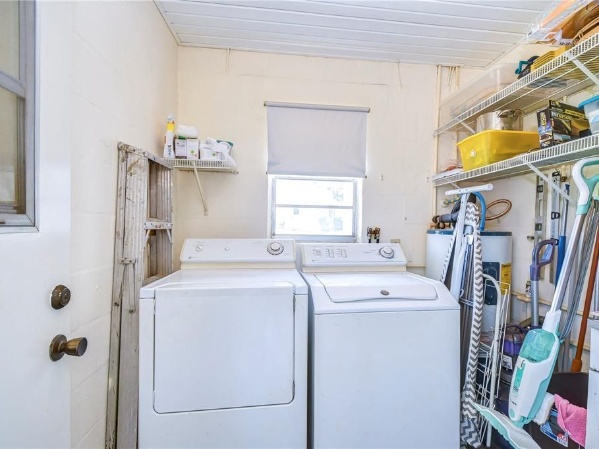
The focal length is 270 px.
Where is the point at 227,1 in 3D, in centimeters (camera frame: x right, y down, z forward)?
(-44, -137, 168)

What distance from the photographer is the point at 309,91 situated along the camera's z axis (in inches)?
87.7

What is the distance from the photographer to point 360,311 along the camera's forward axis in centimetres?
133

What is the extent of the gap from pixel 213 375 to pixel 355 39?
2336 millimetres

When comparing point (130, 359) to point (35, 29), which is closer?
point (35, 29)

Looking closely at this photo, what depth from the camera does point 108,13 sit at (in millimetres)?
1265

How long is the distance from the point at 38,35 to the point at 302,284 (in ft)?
4.13

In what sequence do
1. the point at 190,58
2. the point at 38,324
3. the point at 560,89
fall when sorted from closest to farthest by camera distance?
the point at 38,324
the point at 560,89
the point at 190,58

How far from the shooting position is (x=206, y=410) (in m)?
1.28

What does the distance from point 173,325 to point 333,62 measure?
2226 mm

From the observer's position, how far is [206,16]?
71.7 inches

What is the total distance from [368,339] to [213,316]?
76 centimetres

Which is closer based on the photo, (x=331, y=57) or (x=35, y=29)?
(x=35, y=29)

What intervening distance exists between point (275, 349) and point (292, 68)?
6.85 ft

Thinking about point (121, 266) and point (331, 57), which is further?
point (331, 57)

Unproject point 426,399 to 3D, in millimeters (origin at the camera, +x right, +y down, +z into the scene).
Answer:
(657, 902, 1362)

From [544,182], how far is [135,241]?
2475 mm

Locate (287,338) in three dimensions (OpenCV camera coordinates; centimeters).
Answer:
(-5, 55, 132)

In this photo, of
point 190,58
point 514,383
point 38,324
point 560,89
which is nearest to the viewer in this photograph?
point 38,324

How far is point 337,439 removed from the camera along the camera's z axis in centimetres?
132

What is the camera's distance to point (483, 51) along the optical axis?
2.07 meters

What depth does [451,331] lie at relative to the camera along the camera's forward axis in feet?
4.51

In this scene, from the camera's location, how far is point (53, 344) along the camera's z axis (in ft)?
2.50
